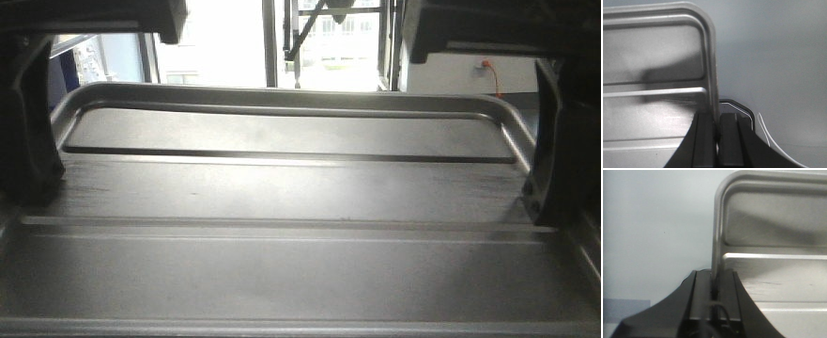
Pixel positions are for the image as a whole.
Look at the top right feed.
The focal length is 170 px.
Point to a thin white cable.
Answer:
(767, 140)

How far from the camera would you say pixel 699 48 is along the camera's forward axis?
0.130 meters

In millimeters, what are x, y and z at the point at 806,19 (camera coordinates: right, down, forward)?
(508, -330, 967)

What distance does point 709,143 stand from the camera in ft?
0.275

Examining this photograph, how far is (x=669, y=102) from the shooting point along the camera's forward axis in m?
0.146

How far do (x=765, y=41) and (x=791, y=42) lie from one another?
134mm

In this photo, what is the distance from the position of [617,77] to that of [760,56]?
0.823 metres

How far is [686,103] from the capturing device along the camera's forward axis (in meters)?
0.145

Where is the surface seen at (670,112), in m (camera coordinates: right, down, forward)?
(-0.038, 0.030, 0.149)

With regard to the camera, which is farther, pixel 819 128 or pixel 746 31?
pixel 819 128

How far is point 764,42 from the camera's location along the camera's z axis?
90.1 centimetres

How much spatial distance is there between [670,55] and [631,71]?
0.034 metres

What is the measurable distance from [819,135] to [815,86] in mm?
338

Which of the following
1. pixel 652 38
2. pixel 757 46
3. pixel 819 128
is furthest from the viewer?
pixel 819 128

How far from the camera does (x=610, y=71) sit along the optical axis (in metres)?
0.141

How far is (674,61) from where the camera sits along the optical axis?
143 mm

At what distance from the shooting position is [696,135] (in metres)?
0.090

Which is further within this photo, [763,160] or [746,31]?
[746,31]
